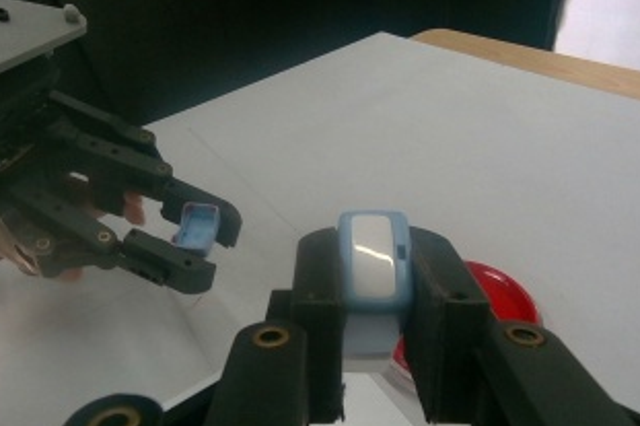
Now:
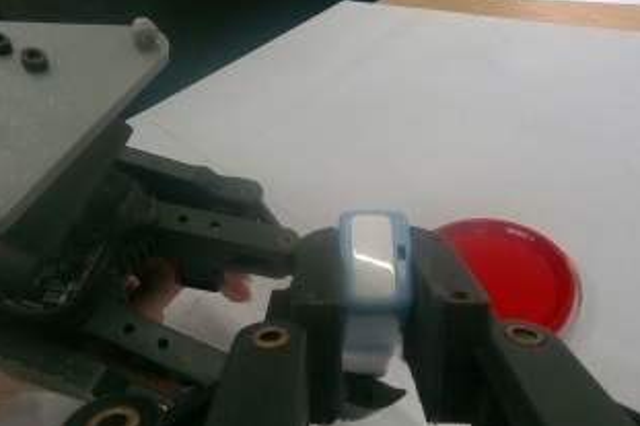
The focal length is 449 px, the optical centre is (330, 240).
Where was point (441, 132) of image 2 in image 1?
[447, 173]
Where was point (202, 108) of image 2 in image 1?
[232, 117]
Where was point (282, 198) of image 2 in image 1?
[291, 213]
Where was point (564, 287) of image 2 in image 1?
hidden
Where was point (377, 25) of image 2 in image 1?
[407, 61]
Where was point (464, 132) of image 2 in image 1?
[467, 176]
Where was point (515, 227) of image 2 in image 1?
[493, 271]
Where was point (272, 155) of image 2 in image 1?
[288, 171]
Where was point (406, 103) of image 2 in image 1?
[420, 140]
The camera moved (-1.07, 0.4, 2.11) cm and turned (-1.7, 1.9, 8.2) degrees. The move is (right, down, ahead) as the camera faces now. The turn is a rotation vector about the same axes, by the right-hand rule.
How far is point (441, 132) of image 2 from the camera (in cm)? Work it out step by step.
Same point in image 1: (447, 173)
Lens distortion: small
With the camera's turn undone = (447, 173) rotated by (1.7, -1.9, -8.2) degrees = (420, 145)
Shift in x = 420 - 441 = -21 px
Pixels from centre = 420 - 330 = 90 px
Depth = (focal length * move right - pixels from centre * move ahead) / shift = (449 * (-1.07) - 90 * 2.11) / (-21) = (-480.43 - 189.9) / (-21) = -670.33 / (-21) = 31.9 cm
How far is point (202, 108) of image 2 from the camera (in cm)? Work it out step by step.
Same point in image 1: (232, 117)
Lens distortion: small
With the camera's turn undone = (232, 117) rotated by (1.7, -1.9, -8.2) degrees = (198, 118)
Shift in y = 118 - 108 = 10 px
Pixels from centre = 118 - 240 = -122 px
Depth = (focal length * move down - pixels from centre * move ahead) / shift = (449 * 0.4 - (-122) * 2.11) / 10 = (179.6 - (-257.42)) / 10 = 437.02 / 10 = 43.7 cm
